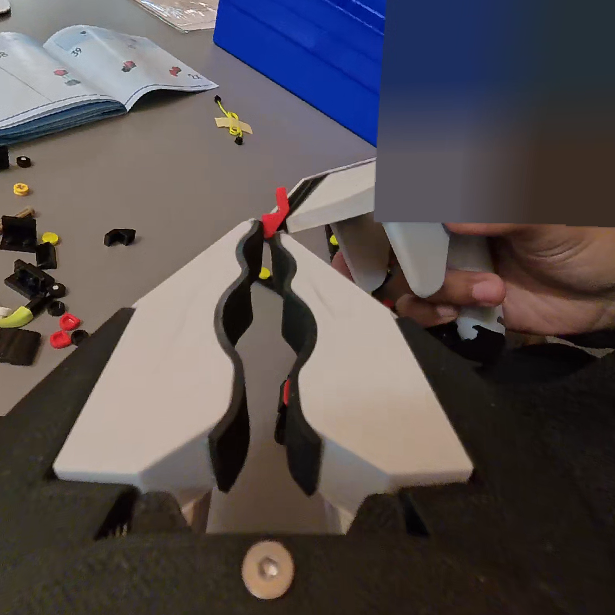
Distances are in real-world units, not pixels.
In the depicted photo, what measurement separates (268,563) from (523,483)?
0.127 ft

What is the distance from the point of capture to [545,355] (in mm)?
309

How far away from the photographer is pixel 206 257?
0.112m

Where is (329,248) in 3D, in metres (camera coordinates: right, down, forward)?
(0.015, -0.045, 0.324)

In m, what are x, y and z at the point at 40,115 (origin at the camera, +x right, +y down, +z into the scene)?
(-0.177, -0.127, 0.265)

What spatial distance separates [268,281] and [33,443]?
0.210 metres

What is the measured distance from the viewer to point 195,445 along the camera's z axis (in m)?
0.069

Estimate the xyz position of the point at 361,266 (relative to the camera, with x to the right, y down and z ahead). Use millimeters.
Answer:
(24, -20, 201)

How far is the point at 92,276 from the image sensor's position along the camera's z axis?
0.750 feet

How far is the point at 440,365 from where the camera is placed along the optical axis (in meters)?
0.086

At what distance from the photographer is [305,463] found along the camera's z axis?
0.258ft

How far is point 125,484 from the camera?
6.4 cm

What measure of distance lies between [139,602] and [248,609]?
0.012m

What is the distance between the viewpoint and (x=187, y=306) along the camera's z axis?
9.5 cm

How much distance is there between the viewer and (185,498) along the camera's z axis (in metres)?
0.071
